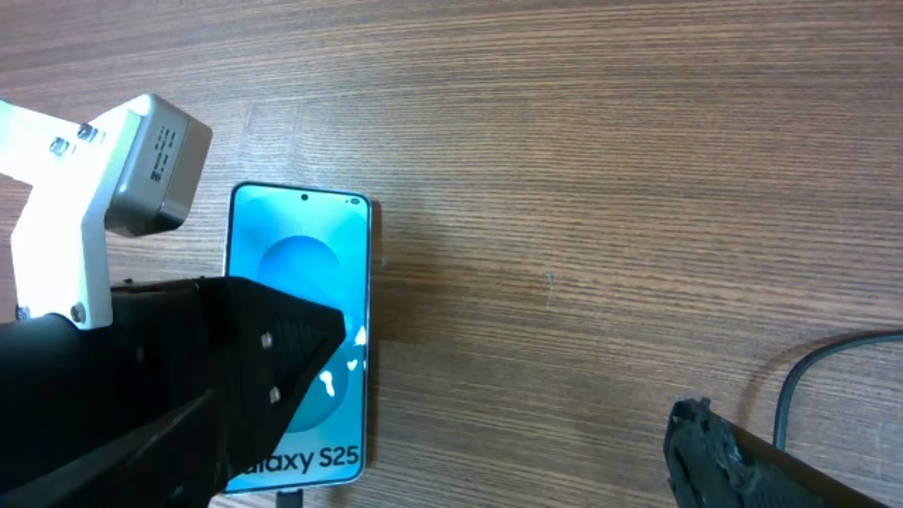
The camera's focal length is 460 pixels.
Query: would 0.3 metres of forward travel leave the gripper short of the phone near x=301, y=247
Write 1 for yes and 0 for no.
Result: 0
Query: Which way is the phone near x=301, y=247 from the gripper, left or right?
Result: Left
